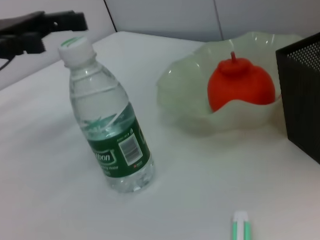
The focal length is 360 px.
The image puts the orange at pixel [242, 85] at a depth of 43 cm.
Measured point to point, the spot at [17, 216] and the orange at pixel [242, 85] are 31 cm apart.
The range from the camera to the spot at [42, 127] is 62 cm.
